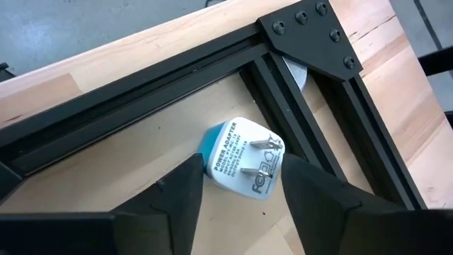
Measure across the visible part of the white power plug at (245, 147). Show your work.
Real size ≈ 3.1 cm
Opposite edges: (225, 188), (257, 124)
Apparent size = sqrt((257 - 225)^2 + (188 - 124)^2) = 72 px
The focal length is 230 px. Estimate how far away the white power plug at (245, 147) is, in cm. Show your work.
Distance from the camera = focal length * real size / apparent size = 230 * 3.1 / 72 = 9.9 cm
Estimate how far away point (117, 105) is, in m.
0.11
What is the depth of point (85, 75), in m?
0.12
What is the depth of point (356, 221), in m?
0.06
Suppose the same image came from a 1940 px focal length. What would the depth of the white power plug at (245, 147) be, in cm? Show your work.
Distance from the camera = focal length * real size / apparent size = 1940 * 3.1 / 72 = 83.5 cm
